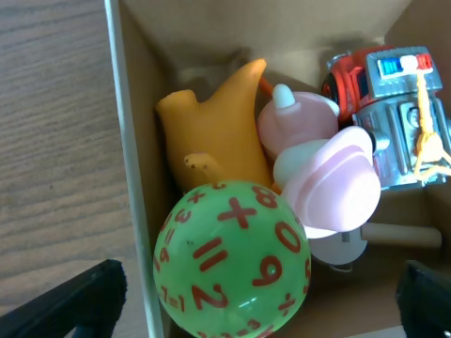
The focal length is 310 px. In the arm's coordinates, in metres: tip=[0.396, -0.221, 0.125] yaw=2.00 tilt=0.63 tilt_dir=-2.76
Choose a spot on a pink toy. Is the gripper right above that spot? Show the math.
Pink toy: at (298, 116)
Spot straight below the gripper: (252, 277)
Gap right in the picture ≈ 0.029 m
Gap up in the picture ≈ 0.080 m
Picture right, in the arm's axes = (cos(yaw), sin(yaw)) = (cos(2.00), sin(2.00)) = (-0.416, 0.909)
Picture up, in the arm's axes = (-sin(yaw), cos(yaw)) = (-0.909, -0.416)
Move = gap right × picture right + gap up × picture up = 0.029 × (-0.416, 0.909) + 0.080 × (-0.909, -0.416) = (-0.085, -0.007) m
New position = tip + move = (0.396, -0.221) + (-0.085, -0.007) = (0.311, -0.228) m
Distance to move = √((-0.085)² + (-0.007)²) = 0.085 m
Lined up (within 0.02 m)? 0.085 ≥ 0.02, so no
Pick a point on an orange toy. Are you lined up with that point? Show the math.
Orange toy: at (212, 142)
Spot straight below the gripper: (252, 277)
Gap right in the picture ≈ -0.021 m
Gap up in the picture ≈ 0.062 m
Picture right, in the arm's axes = (cos(yaw), sin(yaw)) = (cos(2.00), sin(2.00)) = (-0.416, 0.909)
Picture up, in the arm's axes = (-sin(yaw), cos(yaw)) = (-0.909, -0.416)
Move = gap right × picture right + gap up × picture up = -0.021 × (-0.416, 0.909) + 0.062 × (-0.909, -0.416) = (-0.048, -0.045) m
New position = tip + move = (0.396, -0.221) + (-0.048, -0.045) = (0.348, -0.266) m
Distance to move = √((-0.048)² + (-0.045)²) = 0.066 m
Lined up (within 0.02 m)? 0.066 ≥ 0.02, so no
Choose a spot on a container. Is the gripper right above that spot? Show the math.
Container: at (177, 38)
Spot straight below the gripper: (252, 277)
Gap right in the picture ≈ -0.049 m
Gap up in the picture ≈ 0.136 m
Picture right, in the arm's axes = (cos(yaw), sin(yaw)) = (cos(2.00), sin(2.00)) = (-0.416, 0.909)
Picture up, in the arm's axes = (-sin(yaw), cos(yaw)) = (-0.909, -0.416)
Move = gap right × picture right + gap up × picture up = -0.049 × (-0.416, 0.909) + 0.136 × (-0.909, -0.416) = (-0.103, -0.101) m
New position = tip + move = (0.396, -0.221) + (-0.103, -0.101) = (0.293, -0.322) m
Distance to move = √((-0.103)² + (-0.101)²) = 0.144 m
Lined up (within 0.02 m)? 0.144 ≥ 0.02, so no
